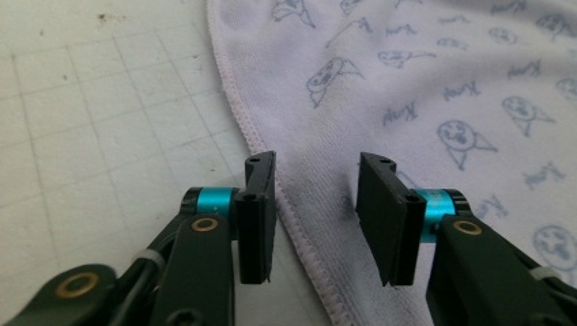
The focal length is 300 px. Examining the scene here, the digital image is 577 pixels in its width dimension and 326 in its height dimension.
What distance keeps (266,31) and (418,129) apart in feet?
0.305

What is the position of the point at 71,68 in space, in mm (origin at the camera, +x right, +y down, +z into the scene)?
(-94, -41, 127)

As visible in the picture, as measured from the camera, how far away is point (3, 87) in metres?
0.116

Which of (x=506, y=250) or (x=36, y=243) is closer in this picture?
(x=506, y=250)

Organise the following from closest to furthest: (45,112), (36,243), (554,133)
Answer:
(36,243), (45,112), (554,133)

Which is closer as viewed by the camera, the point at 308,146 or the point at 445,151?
the point at 308,146

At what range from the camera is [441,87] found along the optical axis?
6.44 inches

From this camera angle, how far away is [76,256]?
0.296ft

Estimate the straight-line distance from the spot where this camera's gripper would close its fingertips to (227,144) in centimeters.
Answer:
3.8

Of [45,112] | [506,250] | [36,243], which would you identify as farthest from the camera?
[45,112]

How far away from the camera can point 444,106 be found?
6.16 inches

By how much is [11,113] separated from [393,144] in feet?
0.498

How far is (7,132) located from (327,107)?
4.75 inches

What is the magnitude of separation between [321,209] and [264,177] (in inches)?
1.01

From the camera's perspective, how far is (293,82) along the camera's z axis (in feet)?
0.453

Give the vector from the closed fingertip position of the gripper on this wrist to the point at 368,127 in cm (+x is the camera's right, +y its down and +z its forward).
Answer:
(2.4, -2.3, 1.1)

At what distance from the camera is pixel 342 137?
0.114 m

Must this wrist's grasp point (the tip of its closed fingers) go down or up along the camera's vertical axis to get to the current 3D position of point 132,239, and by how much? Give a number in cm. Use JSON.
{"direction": "down", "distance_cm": 1.8}

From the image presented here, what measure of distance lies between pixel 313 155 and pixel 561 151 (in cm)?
13.9

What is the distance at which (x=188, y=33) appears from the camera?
0.153 metres

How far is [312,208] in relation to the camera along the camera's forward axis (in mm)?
95

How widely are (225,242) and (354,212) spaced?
0.050 meters

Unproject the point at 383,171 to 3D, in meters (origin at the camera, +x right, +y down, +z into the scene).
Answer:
(0.027, 0.003, 0.086)

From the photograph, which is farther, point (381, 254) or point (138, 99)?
point (138, 99)

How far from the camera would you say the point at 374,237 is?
8.4cm

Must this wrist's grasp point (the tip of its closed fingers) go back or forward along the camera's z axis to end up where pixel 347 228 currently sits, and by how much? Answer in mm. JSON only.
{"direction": "back", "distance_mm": 19}

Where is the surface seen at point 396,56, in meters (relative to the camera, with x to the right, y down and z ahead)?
(0.062, -0.061, 0.168)
